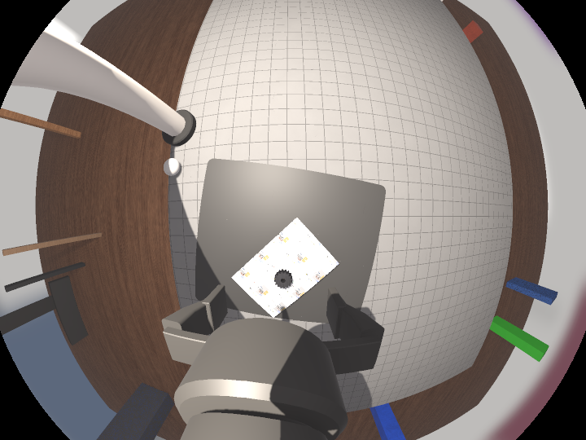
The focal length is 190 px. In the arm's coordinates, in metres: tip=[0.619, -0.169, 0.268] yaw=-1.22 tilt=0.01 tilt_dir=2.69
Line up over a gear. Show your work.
Gear: at (283, 282)
Spot straight below the gripper: (285, 243)
Gap right in the image ~ -0.003 m
Gap up in the image ~ -0.076 m
Image right, in the arm's axes = (cos(yaw), sin(yaw)) = (cos(-1.22), sin(-1.22)) = (0.344, -0.939)
Image up, in the arm's axes = (-sin(yaw), cos(yaw)) = (0.939, 0.344)
Move = gap right * image right + gap up * image up = -0.003 * (0.344, -0.939) + (-0.076) * (0.939, 0.344) = (-0.072, -0.023) m
Goal = tip + move = (0.619, -0.169) + (-0.072, -0.023) = (0.547, -0.192) m
Length of the move = sqrt((-0.072)**2 + (-0.023)**2) = 0.076 m
Already lined up (within 0.02 m)? 0.076 >= 0.02, so no
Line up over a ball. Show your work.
Ball: at (172, 166)
Spot straight below the gripper: (285, 243)
Gap right in the image ~ -0.246 m
Gap up in the image ~ 0.158 m
Image right, in the arm's axes = (cos(yaw), sin(yaw)) = (cos(-1.22), sin(-1.22)) = (0.344, -0.939)
Image up, in the arm's axes = (-sin(yaw), cos(yaw)) = (0.939, 0.344)
Move = gap right * image right + gap up * image up = -0.246 * (0.344, -0.939) + 0.158 * (0.939, 0.344) = (0.064, 0.285) m
Goal = tip + move = (0.619, -0.169) + (0.064, 0.285) = (0.683, 0.116) m
Length of the move = sqrt(0.064**2 + 0.285**2) = 0.292 m
Already lined up (within 0.02 m)? 0.292 >= 0.02, so no
